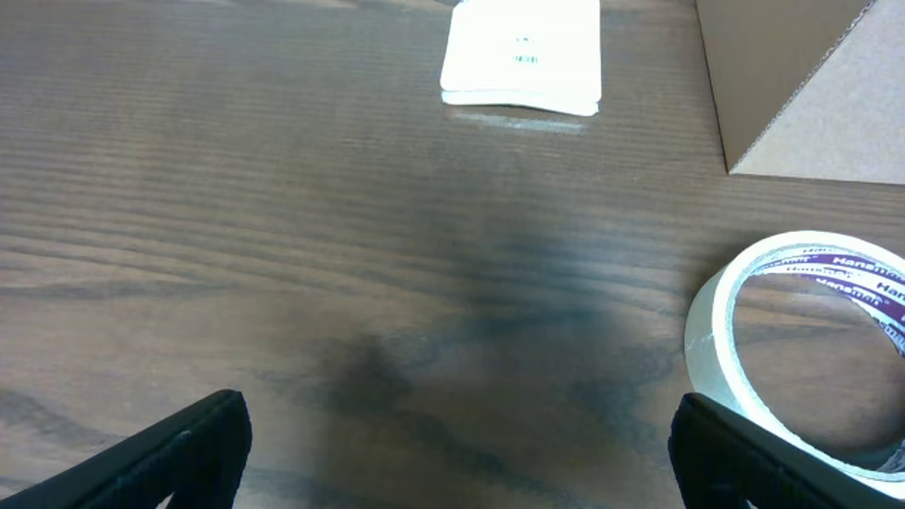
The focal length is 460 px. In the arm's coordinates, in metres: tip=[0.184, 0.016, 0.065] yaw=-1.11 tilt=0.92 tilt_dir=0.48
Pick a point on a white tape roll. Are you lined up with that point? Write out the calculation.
White tape roll: pixel (835, 259)
Where the gripper would land if it went straight down: (457, 446)
Offset right in the picture: about 0.144 m
Offset up in the picture: about 0.065 m
Picture right, in the arm's axes = (cos(yaw), sin(yaw)) = (cos(-1.11), sin(-1.11)) = (0.445, -0.896)
Picture up, in the arm's axes = (-sin(yaw), cos(yaw)) = (0.896, 0.445)
Move = offset right * picture right + offset up * picture up = 0.144 * (0.445, -0.896) + 0.065 * (0.896, 0.445) = (0.122, -0.100) m
Target = tip + move = (0.184, 0.016) + (0.122, -0.100) = (0.306, -0.084) m
Distance to move = sqrt(0.122^2 + (-0.100)^2) = 0.158 m
Lined up (within 0.02 m)? 0.158 >= 0.02, so no
